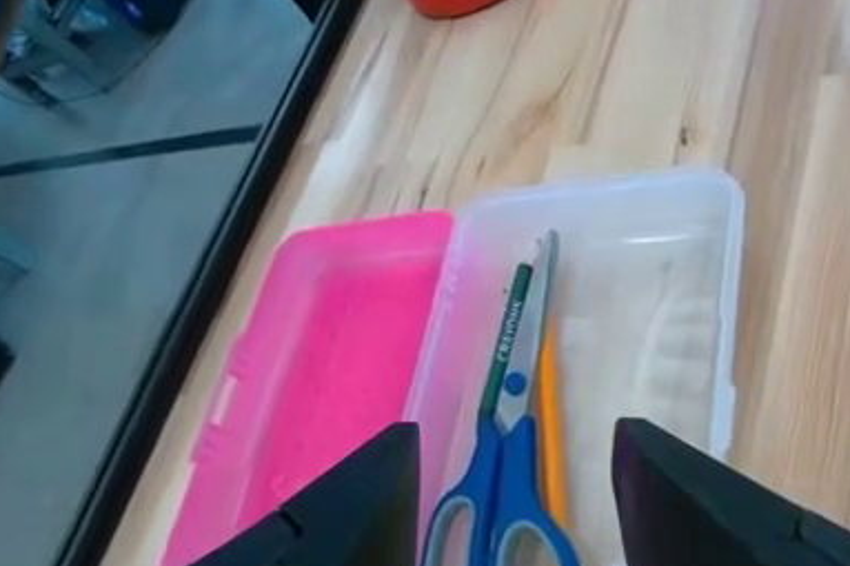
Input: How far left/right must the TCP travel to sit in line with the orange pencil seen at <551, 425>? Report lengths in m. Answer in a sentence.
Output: I need to move sideways to line up with the orange pencil seen at <551, 425>, and the move is 0.030m to the right.
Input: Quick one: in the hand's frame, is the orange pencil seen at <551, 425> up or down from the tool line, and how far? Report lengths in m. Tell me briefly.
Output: Move the gripper 0.085m down.
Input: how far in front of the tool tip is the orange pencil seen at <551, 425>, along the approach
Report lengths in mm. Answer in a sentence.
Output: The gripper's remaining advance to be level with the orange pencil seen at <551, 425> is 176mm.
